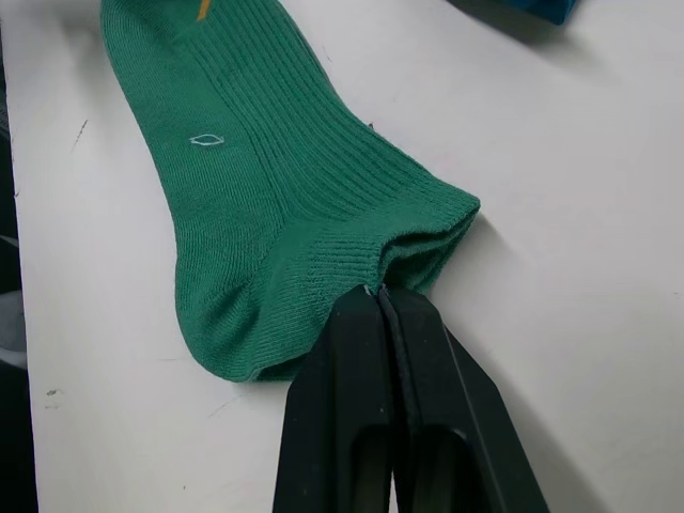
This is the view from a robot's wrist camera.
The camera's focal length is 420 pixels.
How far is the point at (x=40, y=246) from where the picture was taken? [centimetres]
18.5 centimetres
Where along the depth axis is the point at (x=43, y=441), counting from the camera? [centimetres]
14.8 centimetres
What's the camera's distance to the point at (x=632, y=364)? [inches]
4.4 inches
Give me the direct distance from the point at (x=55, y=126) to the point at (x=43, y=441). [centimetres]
15.7 centimetres
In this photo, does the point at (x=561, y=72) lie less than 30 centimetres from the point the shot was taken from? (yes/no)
Yes
